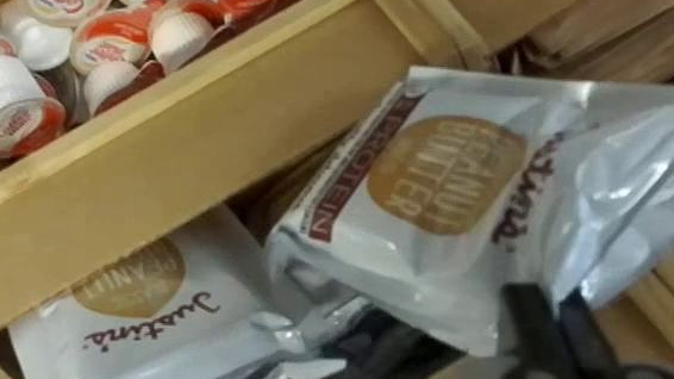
Q: Depth estimate for the point at x=287, y=325, please.
A: roughly 9 inches
Q: Any idea how far the point at x=353, y=361 is from the point at x=522, y=67?
A: roughly 4 inches
Q: Compared with the point at x=476, y=11, is the point at x=485, y=174 farther from the camera? (Y/N)
A: N
Q: Say which is nearer to the lens: the point at x=505, y=255 or the point at x=522, y=67.
A: the point at x=505, y=255
Q: Say the depth of the point at x=1, y=360.
A: roughly 10 inches
